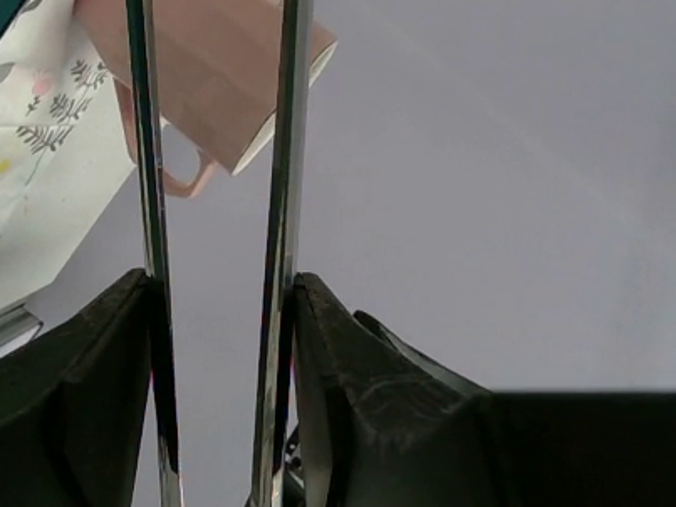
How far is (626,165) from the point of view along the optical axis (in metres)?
0.724

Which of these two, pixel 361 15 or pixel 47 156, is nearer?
pixel 47 156

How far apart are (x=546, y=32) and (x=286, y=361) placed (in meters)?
0.656

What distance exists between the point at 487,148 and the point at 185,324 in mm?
385

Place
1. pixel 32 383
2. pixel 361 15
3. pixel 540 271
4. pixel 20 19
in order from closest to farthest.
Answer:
pixel 32 383 < pixel 20 19 < pixel 361 15 < pixel 540 271

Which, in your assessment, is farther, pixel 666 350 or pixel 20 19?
pixel 666 350

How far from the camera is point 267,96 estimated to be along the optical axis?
0.924 feet

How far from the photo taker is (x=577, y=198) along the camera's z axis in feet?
2.393

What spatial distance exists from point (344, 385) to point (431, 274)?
665mm

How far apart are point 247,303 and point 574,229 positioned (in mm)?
360

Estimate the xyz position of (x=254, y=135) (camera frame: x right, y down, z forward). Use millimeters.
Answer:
(-37, -52, 287)

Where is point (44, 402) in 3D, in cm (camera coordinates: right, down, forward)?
(-3.3, 1.7, 7.2)

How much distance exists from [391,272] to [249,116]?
1.554 ft

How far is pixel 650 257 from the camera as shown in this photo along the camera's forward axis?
29.19 inches

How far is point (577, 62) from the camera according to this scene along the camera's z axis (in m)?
0.705

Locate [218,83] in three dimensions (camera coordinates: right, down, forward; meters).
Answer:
(-0.053, -0.075, 0.283)

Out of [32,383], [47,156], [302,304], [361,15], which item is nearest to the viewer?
[32,383]

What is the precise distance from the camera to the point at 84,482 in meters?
0.086

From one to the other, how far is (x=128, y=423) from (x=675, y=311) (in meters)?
0.748

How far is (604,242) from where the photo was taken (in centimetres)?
73.8

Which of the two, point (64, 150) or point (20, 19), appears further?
point (64, 150)

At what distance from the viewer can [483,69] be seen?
2.313 feet

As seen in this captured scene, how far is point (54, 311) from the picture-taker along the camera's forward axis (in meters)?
0.734
